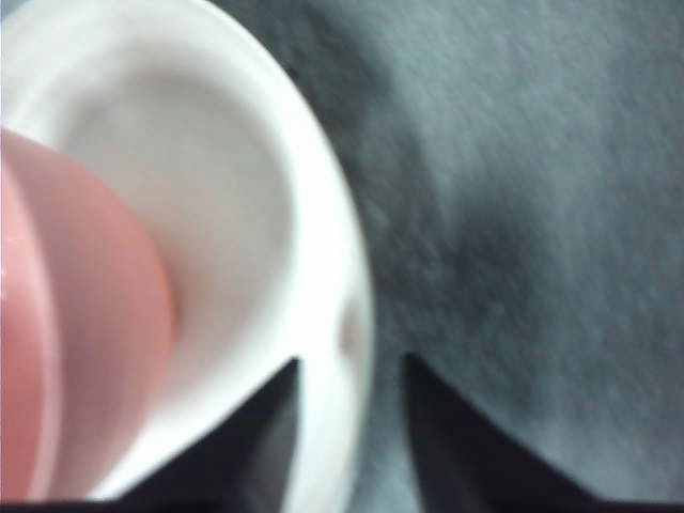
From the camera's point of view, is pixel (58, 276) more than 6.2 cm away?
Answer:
Yes
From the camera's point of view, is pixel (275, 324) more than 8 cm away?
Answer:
Yes
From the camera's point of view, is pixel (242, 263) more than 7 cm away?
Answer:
Yes
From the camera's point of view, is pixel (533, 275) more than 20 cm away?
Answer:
No
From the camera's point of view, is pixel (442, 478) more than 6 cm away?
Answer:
Yes
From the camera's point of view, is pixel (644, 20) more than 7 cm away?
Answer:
Yes
